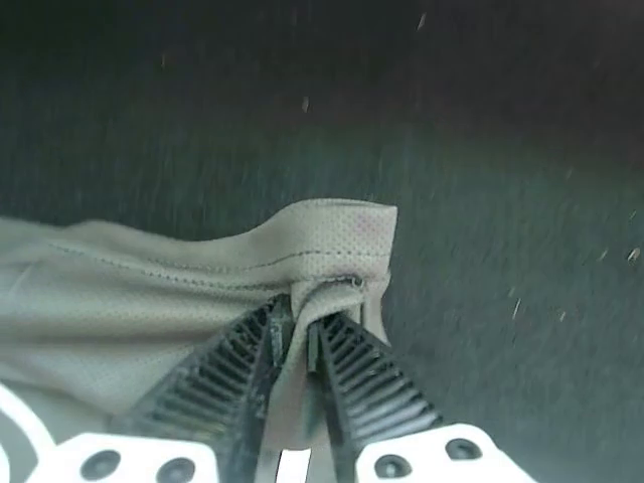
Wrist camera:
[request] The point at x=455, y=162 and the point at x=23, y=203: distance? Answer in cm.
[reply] It comes to 16.9 cm.
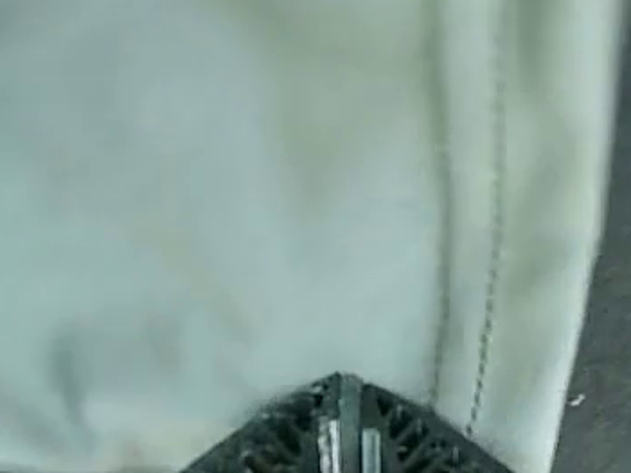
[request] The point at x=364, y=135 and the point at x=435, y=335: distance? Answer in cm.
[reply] It comes to 3.6 cm.
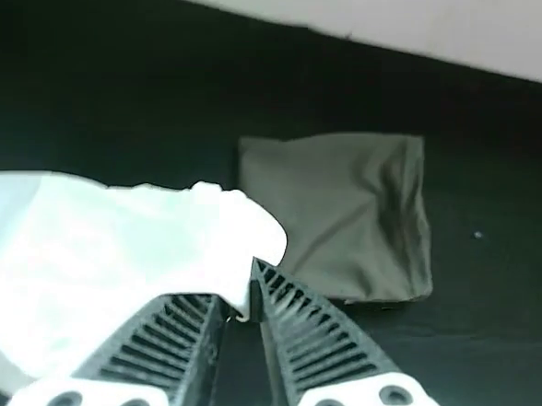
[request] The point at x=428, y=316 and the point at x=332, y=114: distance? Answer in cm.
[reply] It comes to 21.5 cm.
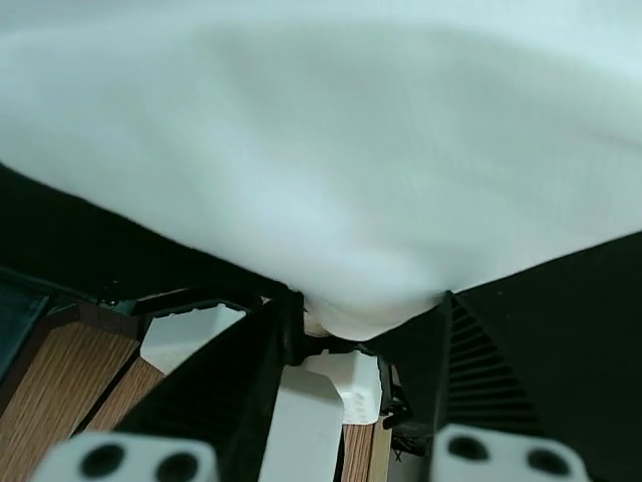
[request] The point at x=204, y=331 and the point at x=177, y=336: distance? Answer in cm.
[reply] It comes to 1.4 cm.
